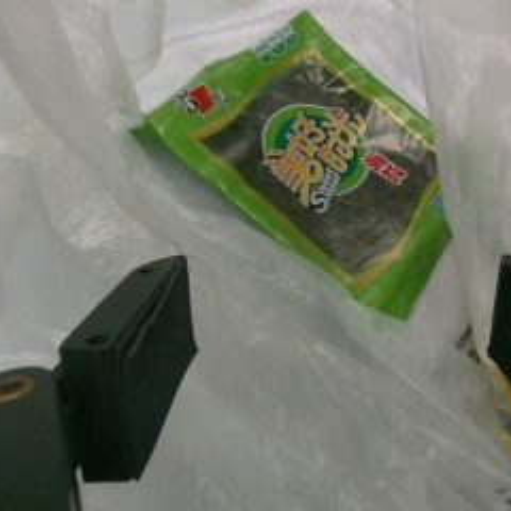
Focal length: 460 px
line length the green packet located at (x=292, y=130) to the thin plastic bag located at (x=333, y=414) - 123 mm.
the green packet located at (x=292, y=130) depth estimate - 210 mm.
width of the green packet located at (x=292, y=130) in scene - 135 mm.
